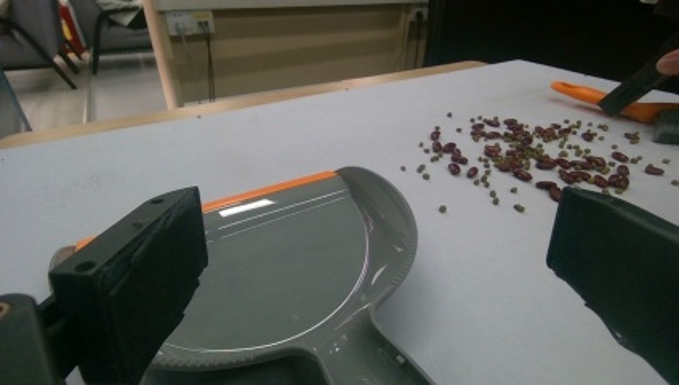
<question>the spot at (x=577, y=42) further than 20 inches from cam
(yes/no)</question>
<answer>yes</answer>
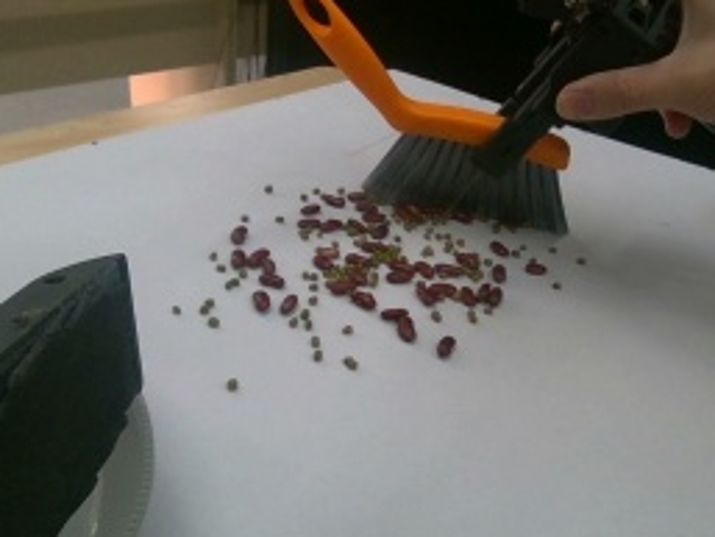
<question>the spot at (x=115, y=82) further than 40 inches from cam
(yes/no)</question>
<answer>yes</answer>
